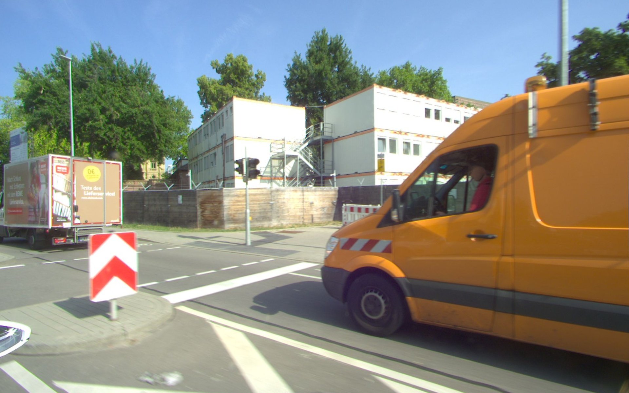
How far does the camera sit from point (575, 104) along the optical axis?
2.82m

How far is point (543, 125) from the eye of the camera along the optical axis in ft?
9.62

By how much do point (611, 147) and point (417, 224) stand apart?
169 centimetres

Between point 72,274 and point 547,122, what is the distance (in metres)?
8.69

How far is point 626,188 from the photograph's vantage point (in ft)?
8.37

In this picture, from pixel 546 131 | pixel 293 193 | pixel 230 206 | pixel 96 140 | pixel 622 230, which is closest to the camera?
pixel 622 230

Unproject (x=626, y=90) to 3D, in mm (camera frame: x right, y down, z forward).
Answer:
(2559, -882, 2645)

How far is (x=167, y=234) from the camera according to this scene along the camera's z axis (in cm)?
1466

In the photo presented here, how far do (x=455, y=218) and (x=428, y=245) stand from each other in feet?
1.27

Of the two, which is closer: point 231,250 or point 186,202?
point 231,250

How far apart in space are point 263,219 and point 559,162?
1525cm

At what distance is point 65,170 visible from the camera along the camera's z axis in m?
10.1

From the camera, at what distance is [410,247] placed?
140 inches

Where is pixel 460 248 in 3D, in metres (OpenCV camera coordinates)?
(1.44, 0.44, 3.18)

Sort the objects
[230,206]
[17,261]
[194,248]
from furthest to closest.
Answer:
[230,206], [194,248], [17,261]

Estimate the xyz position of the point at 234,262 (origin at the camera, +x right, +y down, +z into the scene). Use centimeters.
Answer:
(-217, 155, 868)

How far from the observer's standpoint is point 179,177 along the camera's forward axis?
59624mm

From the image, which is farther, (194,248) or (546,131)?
(194,248)

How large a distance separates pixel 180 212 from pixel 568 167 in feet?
58.2

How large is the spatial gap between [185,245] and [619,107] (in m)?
12.1

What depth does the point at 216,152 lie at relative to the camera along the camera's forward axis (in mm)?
28012

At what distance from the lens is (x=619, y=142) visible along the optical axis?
261cm

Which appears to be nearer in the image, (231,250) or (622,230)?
(622,230)
